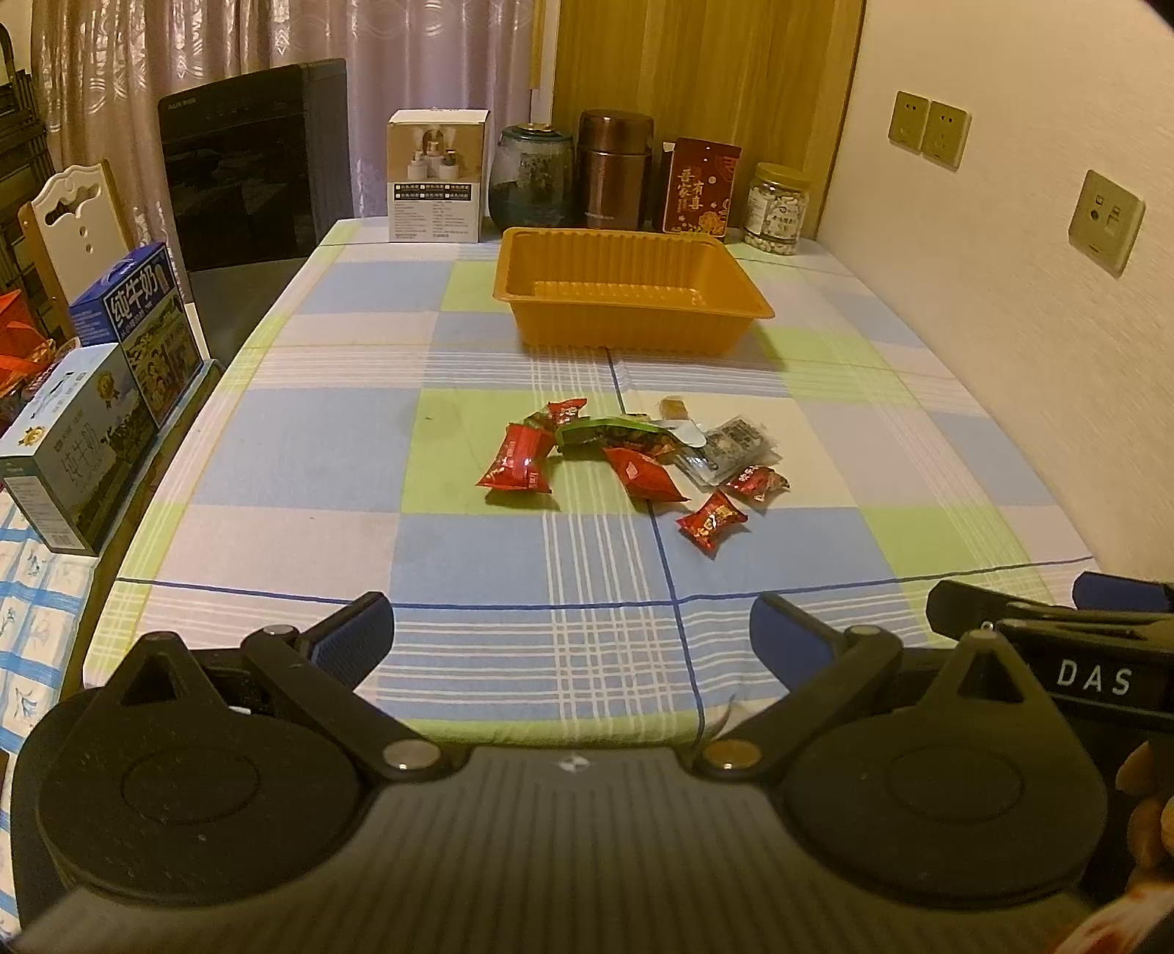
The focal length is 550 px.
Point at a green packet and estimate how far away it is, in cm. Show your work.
Position in the image: (588, 428)
Opposite edges: (555, 434), (655, 425)
Span in the image = sqrt((655 - 555)**2 + (434 - 425)**2) = 100 px
Real span ~ 7.4 cm
Distance = focal length * real span / span in the image = 550 * 7.4 / 100 = 40.7 cm
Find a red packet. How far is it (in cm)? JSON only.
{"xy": [523, 452], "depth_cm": 37.8}
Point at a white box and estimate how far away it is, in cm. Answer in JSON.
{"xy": [434, 147], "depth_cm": 62.8}
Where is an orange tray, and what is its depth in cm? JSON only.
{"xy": [552, 279], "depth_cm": 65.0}
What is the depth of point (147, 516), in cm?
32.5
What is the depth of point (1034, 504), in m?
0.415
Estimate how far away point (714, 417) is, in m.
0.473
